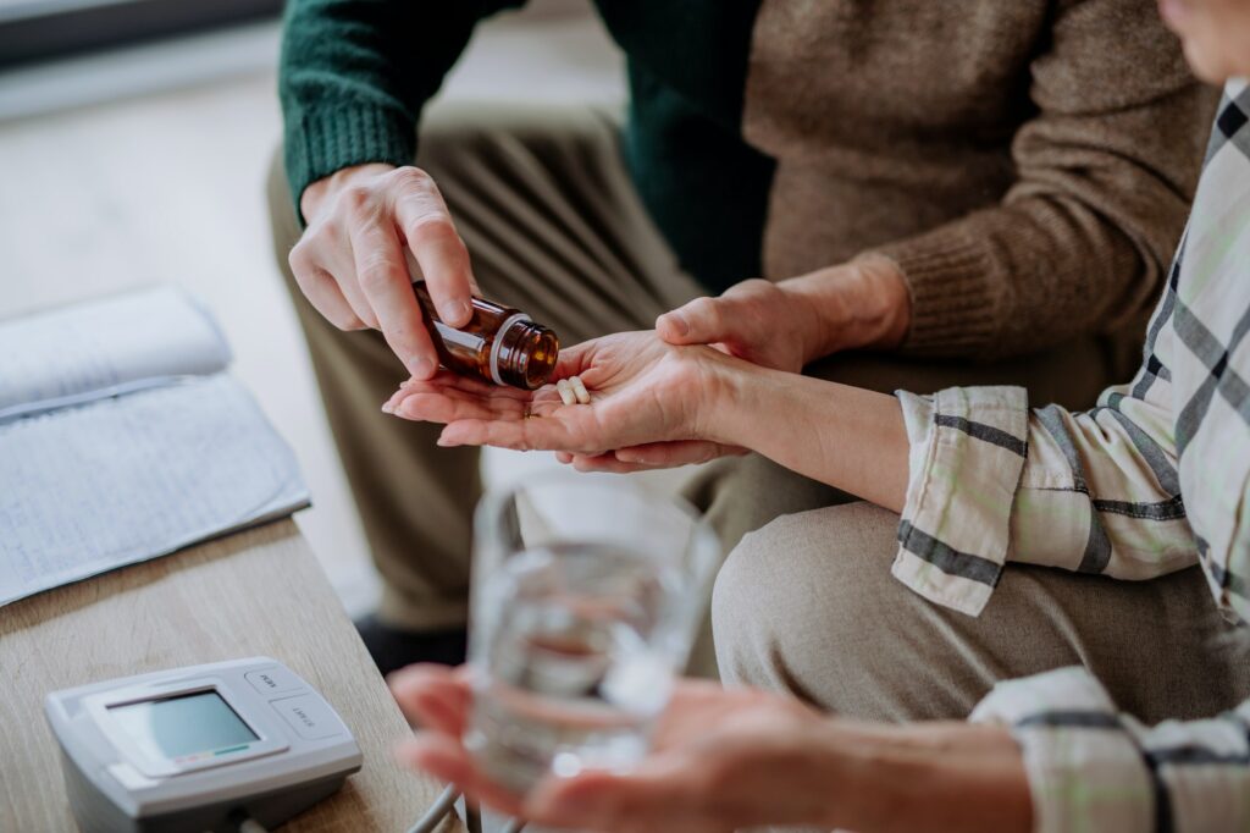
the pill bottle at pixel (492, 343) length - 71 millimetres
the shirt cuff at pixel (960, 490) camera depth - 900 millimetres
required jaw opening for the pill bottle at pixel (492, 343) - 39 millimetres
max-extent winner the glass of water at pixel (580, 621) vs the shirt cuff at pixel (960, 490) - the glass of water
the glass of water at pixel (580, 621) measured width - 88 millimetres
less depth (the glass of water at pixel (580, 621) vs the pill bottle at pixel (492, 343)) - the glass of water
